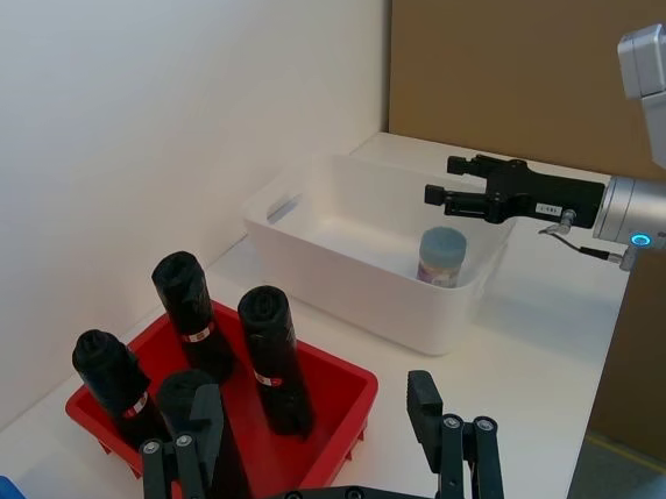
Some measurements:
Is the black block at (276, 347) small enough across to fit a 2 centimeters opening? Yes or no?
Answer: no
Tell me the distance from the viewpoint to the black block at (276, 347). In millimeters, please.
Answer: 368
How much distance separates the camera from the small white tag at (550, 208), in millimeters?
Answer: 408
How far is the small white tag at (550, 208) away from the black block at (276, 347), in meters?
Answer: 0.272
